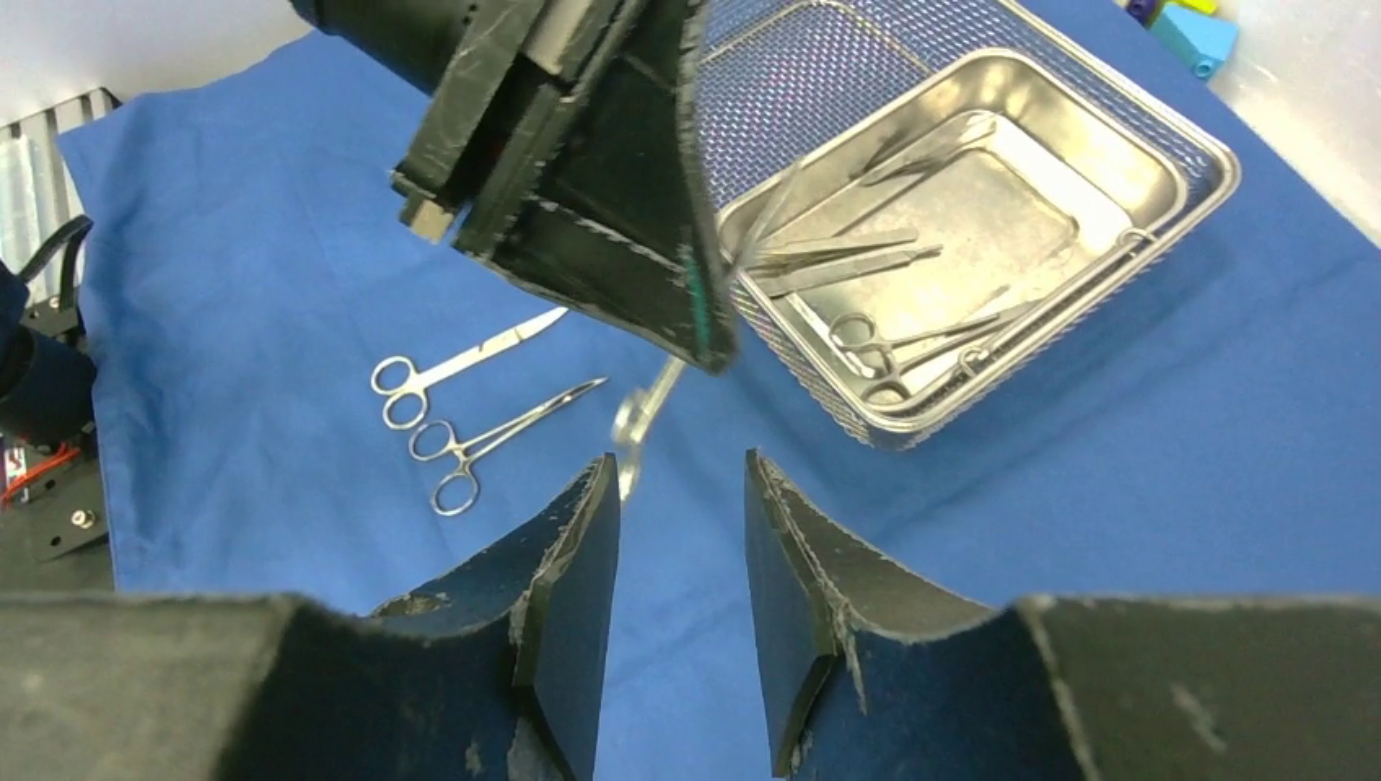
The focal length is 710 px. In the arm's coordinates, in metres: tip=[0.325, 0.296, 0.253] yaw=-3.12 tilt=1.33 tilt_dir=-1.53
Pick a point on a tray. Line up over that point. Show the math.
Tray: pixel (1072, 178)
Going straight down, the gripper lands at: (722, 620)
Gap right in the picture ≈ 0.228 m
Gap up in the picture ≈ 0.261 m
Picture right, in the arm's axes = (cos(yaw), sin(yaw)) = (cos(-3.12), sin(-3.12)) = (-1.000, -0.022)
Picture up, in the arm's axes = (-sin(yaw), cos(yaw)) = (0.022, -1.000)
Move = gap right * picture right + gap up * picture up = 0.228 * (-1.000, -0.022) + 0.261 * (0.022, -1.000) = (-0.222, -0.266) m
Target = tip + move = (0.325, 0.296) + (-0.222, -0.266) = (0.103, 0.030) m
Length of the move = sqrt((-0.222)^2 + (-0.266)^2) = 0.346 m
Lined up to begin with (within 0.02 m)? 0.346 >= 0.02, so no
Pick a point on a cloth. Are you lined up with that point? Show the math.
Cloth: pixel (1158, 471)
Going straight down, the gripper lands at: (722, 620)
Gap right in the picture ≈ 0.236 m
Gap up in the picture ≈ 0.072 m
Picture right, in the arm's axes = (cos(yaw), sin(yaw)) = (cos(-3.12), sin(-3.12)) = (-1.000, -0.022)
Picture up, in the arm's axes = (-sin(yaw), cos(yaw)) = (0.022, -1.000)
Move = gap right * picture right + gap up * picture up = 0.236 * (-1.000, -0.022) + 0.072 * (0.022, -1.000) = (-0.234, -0.077) m
Target = tip + move = (0.325, 0.296) + (-0.234, -0.077) = (0.091, 0.219) m
Length of the move = sqrt((-0.234)^2 + (-0.077)^2) = 0.246 m
Lined up (within 0.02 m)? 0.246 >= 0.02, so no
